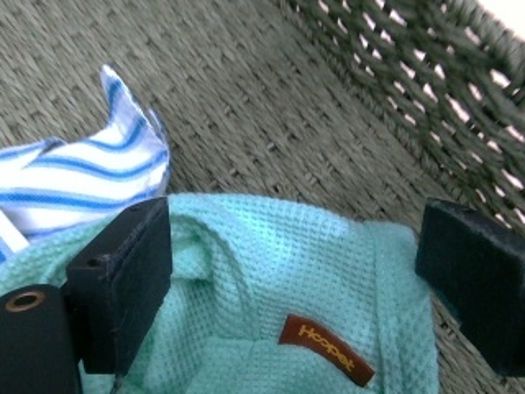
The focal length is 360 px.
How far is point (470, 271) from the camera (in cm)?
7.9
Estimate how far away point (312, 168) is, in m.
0.15
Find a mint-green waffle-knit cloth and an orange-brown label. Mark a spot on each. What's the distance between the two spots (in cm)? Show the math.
Mint-green waffle-knit cloth: at (274, 258), depth ~ 11.9 cm
Orange-brown label: at (304, 332), depth ~ 11.1 cm
Offset in the image plane ~ 2.4 cm
Depth offset = 11.9 - 11.1 = 0.8 cm
Straight-line distance = sqrt(offset in the image plane**2 + depth offset**2) = sqrt(2.4**2 + 0.8**2) = 2.5 cm
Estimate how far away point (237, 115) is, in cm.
15.7
